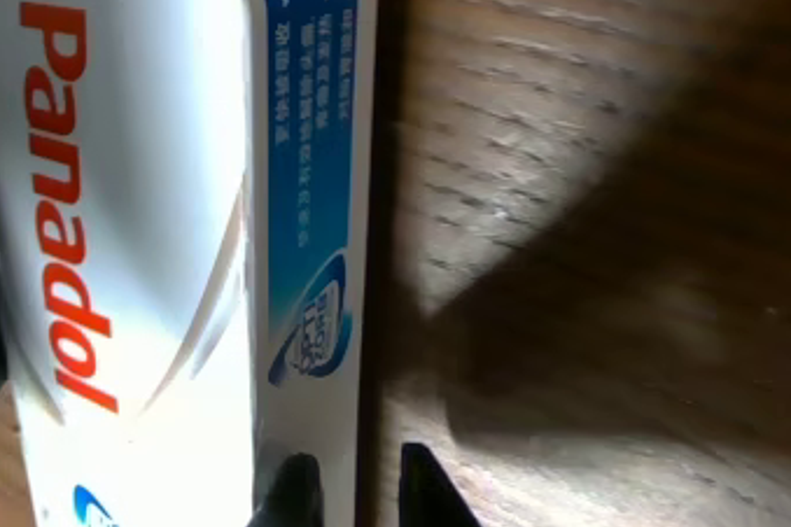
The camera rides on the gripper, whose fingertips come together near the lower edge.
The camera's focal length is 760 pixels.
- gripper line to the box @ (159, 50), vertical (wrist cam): up by 58 mm
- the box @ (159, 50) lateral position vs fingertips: left by 16 mm
